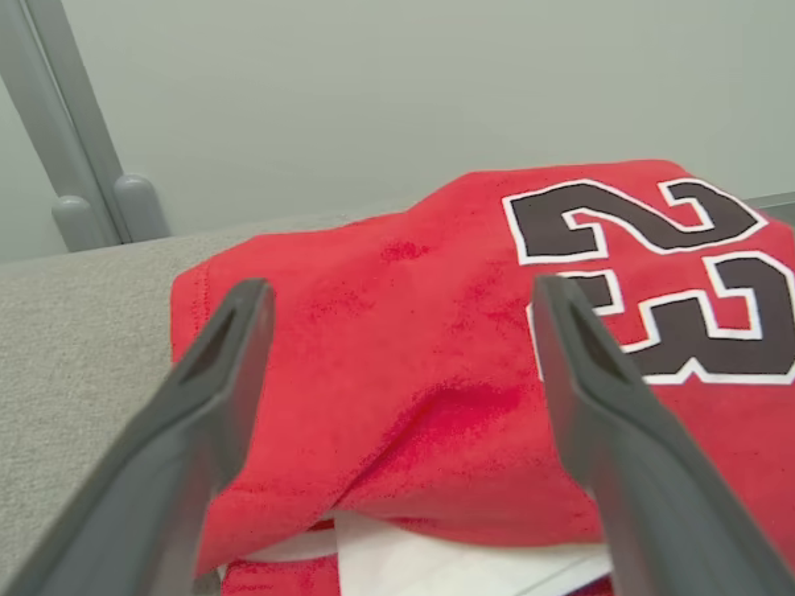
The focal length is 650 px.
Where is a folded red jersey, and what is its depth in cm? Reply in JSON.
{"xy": [433, 406], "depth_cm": 18.6}
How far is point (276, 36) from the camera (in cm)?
58.9
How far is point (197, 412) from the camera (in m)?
0.075
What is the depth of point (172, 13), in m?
0.566
